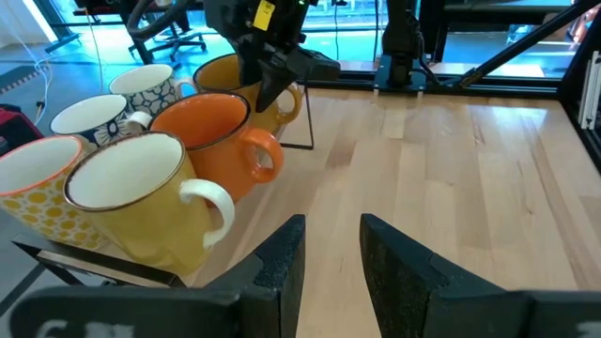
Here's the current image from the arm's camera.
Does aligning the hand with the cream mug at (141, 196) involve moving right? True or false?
false
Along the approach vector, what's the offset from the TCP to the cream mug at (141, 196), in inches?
3.7 inches
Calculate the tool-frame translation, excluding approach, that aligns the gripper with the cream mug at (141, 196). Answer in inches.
left 4.8 inches, down 1.3 inches
